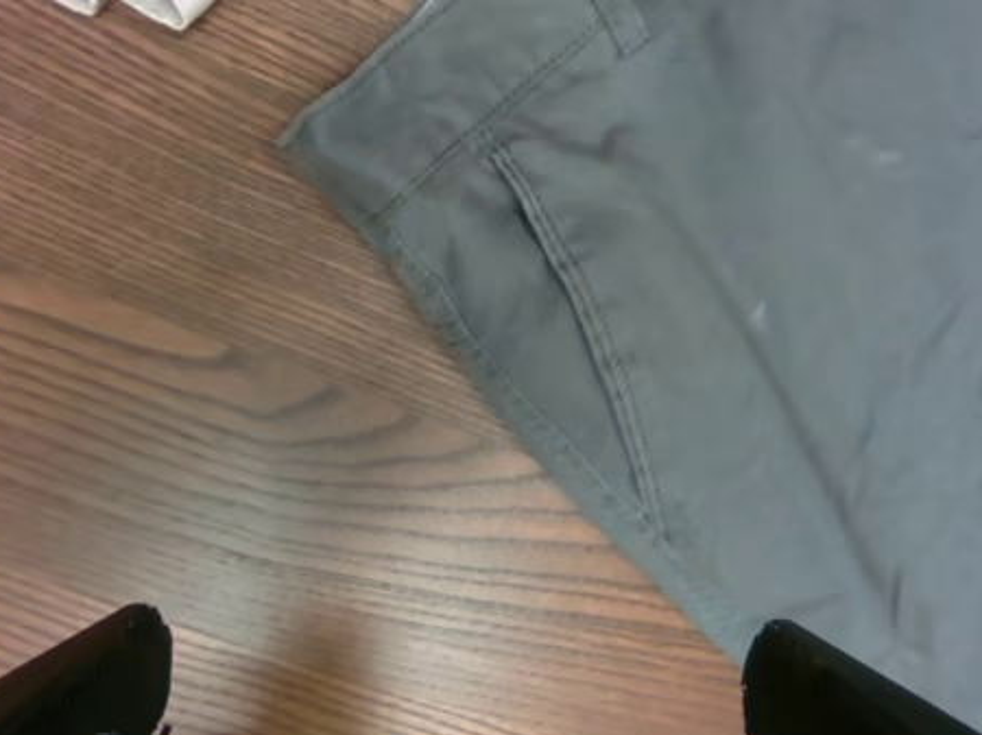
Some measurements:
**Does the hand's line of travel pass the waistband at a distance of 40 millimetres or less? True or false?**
false

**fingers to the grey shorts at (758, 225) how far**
218 millimetres

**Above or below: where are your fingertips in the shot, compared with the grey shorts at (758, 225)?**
below

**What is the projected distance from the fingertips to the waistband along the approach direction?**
193 millimetres

